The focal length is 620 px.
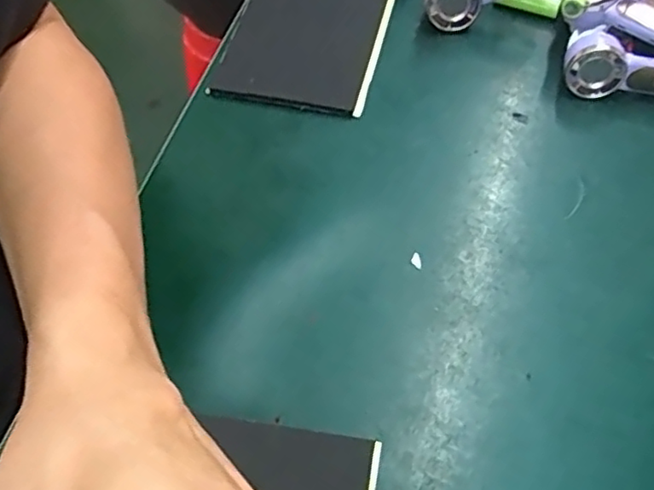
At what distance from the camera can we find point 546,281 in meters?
0.353

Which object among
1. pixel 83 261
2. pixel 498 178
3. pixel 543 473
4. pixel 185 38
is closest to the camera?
pixel 83 261

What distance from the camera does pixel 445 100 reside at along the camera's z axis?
0.420 metres

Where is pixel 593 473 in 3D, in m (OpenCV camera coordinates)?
(0.135, 0.116, 0.298)

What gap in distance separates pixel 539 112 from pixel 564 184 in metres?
0.065

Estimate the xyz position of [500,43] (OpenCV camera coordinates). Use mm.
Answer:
(129, -148, 454)

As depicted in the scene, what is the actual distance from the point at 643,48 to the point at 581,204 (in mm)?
120

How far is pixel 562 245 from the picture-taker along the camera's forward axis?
0.363m

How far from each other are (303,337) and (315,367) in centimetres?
1.9

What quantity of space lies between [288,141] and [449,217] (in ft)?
0.388

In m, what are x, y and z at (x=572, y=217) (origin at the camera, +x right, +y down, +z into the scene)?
(0.152, -0.017, 0.372)

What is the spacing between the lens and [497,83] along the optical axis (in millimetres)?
434

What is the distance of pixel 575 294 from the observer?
0.349m

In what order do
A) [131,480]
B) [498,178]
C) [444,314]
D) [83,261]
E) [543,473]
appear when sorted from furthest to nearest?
[498,178], [444,314], [543,473], [83,261], [131,480]

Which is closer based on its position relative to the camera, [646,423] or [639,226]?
[646,423]

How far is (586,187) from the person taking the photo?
388 millimetres

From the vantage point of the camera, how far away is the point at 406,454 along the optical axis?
1.015 ft

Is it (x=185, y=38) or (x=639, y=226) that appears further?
(x=185, y=38)

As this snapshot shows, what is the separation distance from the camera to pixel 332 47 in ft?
1.623

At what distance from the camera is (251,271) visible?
1.190ft

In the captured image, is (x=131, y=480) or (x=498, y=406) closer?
(x=131, y=480)

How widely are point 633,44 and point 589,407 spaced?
246 mm

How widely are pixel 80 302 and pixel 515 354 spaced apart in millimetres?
218
